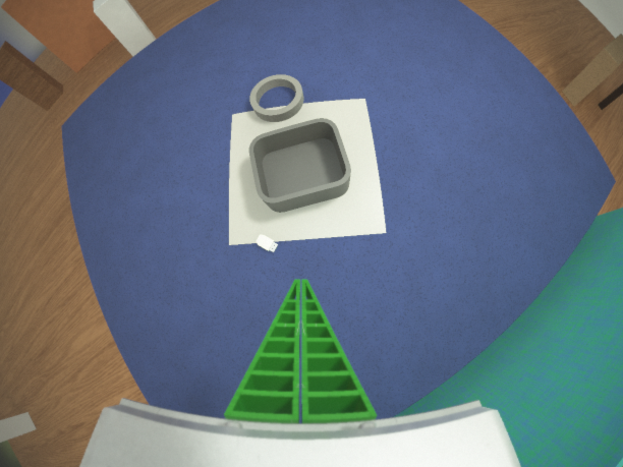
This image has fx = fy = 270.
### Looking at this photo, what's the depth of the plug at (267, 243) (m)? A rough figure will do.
Its depth is about 0.43 meters.

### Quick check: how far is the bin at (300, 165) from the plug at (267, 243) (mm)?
The distance is about 142 millimeters.

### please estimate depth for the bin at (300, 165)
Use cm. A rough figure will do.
Estimated at 45 centimeters.

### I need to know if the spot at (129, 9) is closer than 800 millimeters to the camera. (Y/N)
N

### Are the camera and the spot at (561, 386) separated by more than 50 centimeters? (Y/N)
N

